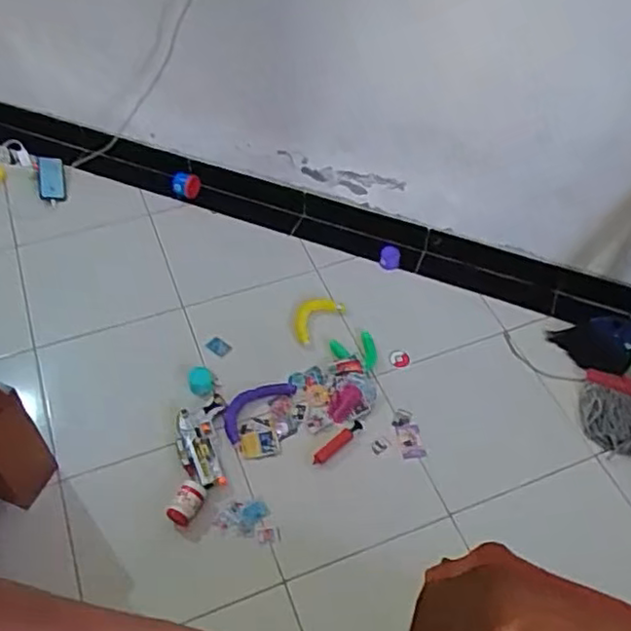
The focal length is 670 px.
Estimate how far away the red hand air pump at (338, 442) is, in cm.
160.9
